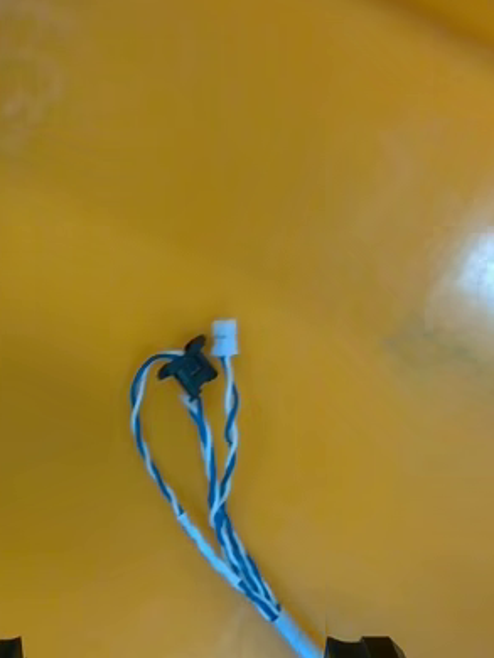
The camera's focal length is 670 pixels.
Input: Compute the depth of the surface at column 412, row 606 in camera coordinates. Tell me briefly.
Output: Roughly 181 mm from the viewpoint.
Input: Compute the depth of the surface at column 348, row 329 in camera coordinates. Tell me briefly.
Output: Roughly 164 mm from the viewpoint.
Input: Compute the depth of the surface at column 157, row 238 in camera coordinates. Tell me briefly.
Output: Roughly 158 mm from the viewpoint.
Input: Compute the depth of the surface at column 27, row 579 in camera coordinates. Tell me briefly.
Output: Roughly 175 mm from the viewpoint.
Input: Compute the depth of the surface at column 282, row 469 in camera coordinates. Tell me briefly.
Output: Roughly 171 mm from the viewpoint.
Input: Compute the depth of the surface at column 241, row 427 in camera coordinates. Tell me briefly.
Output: Roughly 168 mm from the viewpoint.
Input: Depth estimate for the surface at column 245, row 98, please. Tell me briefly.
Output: 152 mm.
